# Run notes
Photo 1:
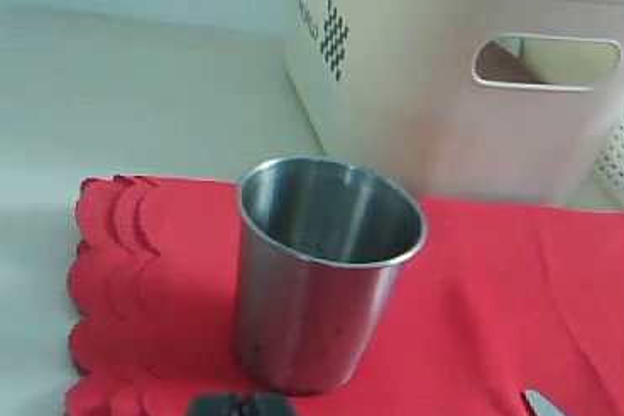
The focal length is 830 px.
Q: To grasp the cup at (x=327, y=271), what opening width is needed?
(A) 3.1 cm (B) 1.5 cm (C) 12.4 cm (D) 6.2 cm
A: D
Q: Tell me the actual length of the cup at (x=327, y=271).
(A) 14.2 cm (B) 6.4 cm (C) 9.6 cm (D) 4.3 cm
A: C
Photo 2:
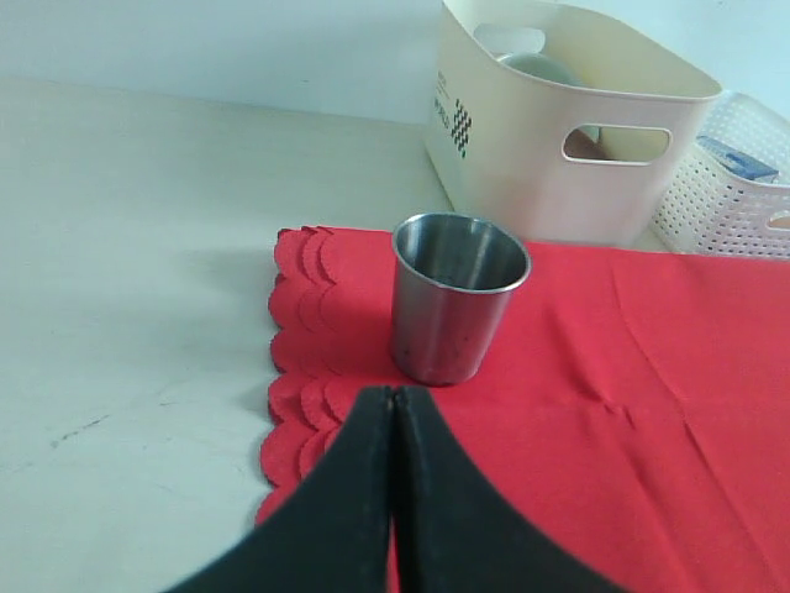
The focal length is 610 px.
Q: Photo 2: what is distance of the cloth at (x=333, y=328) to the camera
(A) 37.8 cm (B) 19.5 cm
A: A
